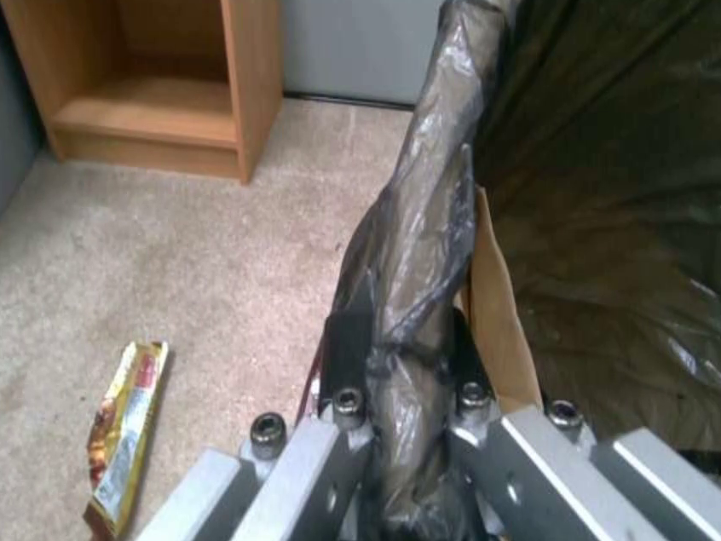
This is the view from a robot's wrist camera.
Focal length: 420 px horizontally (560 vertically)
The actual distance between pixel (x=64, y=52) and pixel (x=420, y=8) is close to 720 mm.
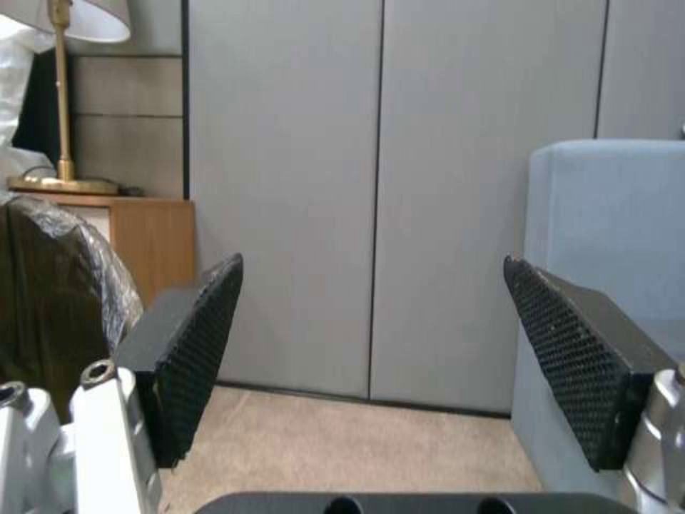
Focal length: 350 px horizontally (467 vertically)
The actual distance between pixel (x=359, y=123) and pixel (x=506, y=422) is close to 750 mm.
